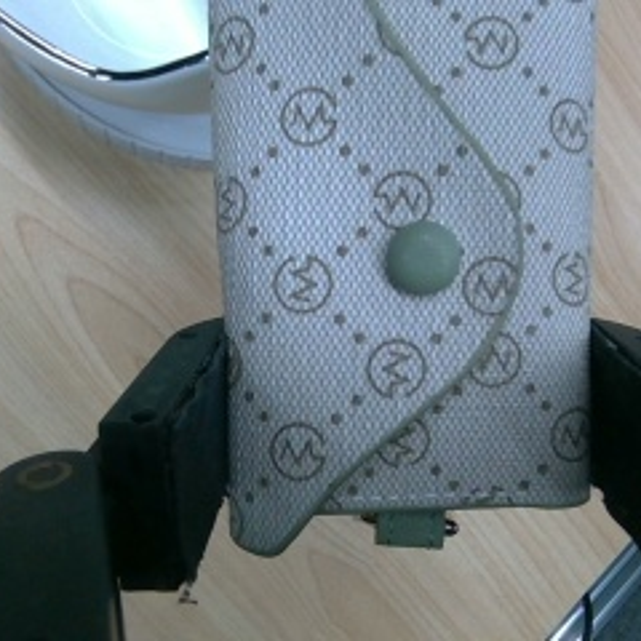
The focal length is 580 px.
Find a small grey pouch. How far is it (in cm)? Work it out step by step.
Pixel: (407, 252)
Opposite edges: (225, 277), (588, 277)
Apparent size = 588 - 225 = 363 px
Actual size: about 5.4 cm
Distance = focal length * actual size / apparent size = 580 * 5.4 / 363 = 8.6 cm
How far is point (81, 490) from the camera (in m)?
0.06
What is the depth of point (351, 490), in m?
0.09
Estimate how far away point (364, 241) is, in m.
0.08
